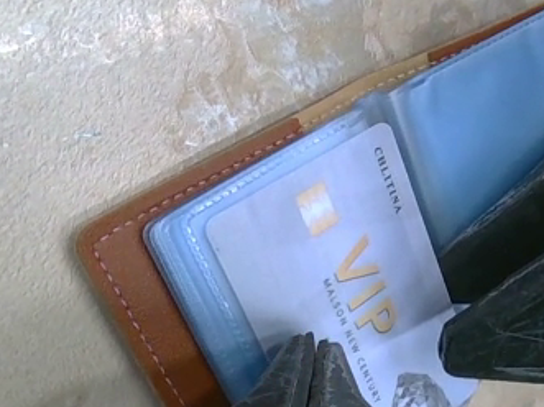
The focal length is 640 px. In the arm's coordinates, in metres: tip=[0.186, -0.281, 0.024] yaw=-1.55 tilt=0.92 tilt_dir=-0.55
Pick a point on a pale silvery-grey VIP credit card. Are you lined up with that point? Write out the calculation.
Pale silvery-grey VIP credit card: at (326, 251)
Where the gripper would land if lowered straight down: (283, 341)
Error right in the image ≈ 0.004 m
Error up in the image ≈ 0.023 m
Image right, in the arm's axes = (cos(yaw), sin(yaw)) = (cos(-1.55), sin(-1.55)) = (0.021, -1.000)
Image up, in the arm's axes = (-sin(yaw), cos(yaw)) = (1.000, 0.021)
Move = error right × image right + error up × image up = 0.004 × (0.021, -1.000) + 0.023 × (1.000, 0.021) = (0.023, -0.004) m
New position = tip + move = (0.186, -0.281) + (0.023, -0.004) = (0.209, -0.285) m
Distance to move = √(0.023² + (-0.004)²) = 0.023 m
Lined up (within 0.02 m)? 0.023 ≥ 0.02, so no
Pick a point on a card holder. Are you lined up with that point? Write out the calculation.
Card holder: at (117, 260)
Where the gripper would land if lowered straight down: (283, 341)
Error right in the image ≈ -0.043 m
Error up in the image ≈ 0.024 m
Image right, in the arm's axes = (cos(yaw), sin(yaw)) = (cos(-1.55), sin(-1.55)) = (0.021, -1.000)
Image up, in the arm's axes = (-sin(yaw), cos(yaw)) = (1.000, 0.021)
Move = error right × image right + error up × image up = -0.043 × (0.021, -1.000) + 0.024 × (1.000, 0.021) = (0.023, 0.044) m
New position = tip + move = (0.186, -0.281) + (0.023, 0.044) = (0.209, -0.237) m
Distance to move = √(0.023² + 0.044²) = 0.050 m
Lined up (within 0.02 m)? 0.050 ≥ 0.02, so no
